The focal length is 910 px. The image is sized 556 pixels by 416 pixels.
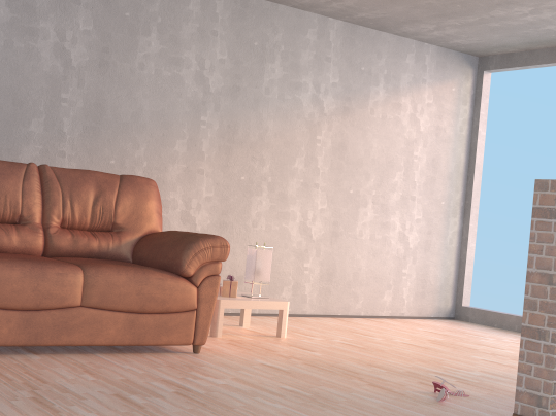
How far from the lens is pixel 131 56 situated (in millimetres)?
6632

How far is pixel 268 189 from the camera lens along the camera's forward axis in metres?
7.28

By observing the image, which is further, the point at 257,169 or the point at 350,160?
the point at 350,160

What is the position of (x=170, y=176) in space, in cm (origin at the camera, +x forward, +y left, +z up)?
(683, 78, 23)

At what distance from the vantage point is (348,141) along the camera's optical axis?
7.67m

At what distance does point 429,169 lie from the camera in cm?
816

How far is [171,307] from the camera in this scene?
492cm

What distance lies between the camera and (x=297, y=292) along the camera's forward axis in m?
7.46

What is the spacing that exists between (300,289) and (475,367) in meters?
2.32

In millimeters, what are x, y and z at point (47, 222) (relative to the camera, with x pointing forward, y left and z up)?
(5285, 1279, -84)

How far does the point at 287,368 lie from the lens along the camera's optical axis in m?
4.81

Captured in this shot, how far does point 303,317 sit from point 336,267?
1.74 ft

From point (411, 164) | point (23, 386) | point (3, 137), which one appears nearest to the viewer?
point (23, 386)

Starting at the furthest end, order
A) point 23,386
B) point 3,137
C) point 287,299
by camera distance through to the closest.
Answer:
point 287,299, point 3,137, point 23,386

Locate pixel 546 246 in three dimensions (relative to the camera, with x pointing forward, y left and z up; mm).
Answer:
(3862, -1157, -167)

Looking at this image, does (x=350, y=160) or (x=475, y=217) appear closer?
(x=350, y=160)

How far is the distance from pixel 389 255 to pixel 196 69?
2384 mm

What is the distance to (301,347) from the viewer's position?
5.65 metres

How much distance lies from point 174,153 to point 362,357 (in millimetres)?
2296

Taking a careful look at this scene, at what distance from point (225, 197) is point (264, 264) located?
3.51 ft

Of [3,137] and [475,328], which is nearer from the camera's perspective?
[3,137]

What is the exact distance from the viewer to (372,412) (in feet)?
12.5

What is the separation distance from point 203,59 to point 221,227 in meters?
1.27
